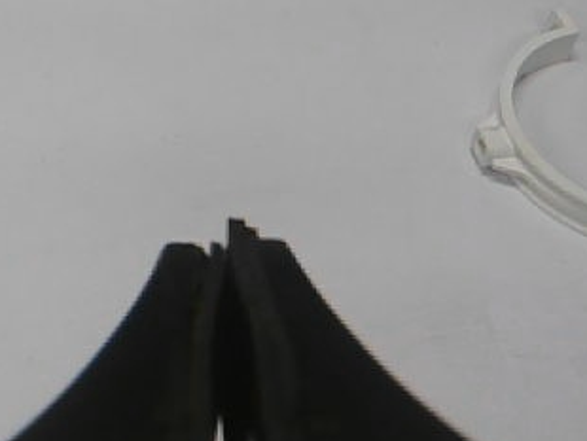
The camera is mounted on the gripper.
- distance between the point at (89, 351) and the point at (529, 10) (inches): 11.8
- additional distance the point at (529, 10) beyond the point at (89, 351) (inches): 5.4
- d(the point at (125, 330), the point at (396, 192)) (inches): 13.3
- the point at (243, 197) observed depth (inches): 16.4
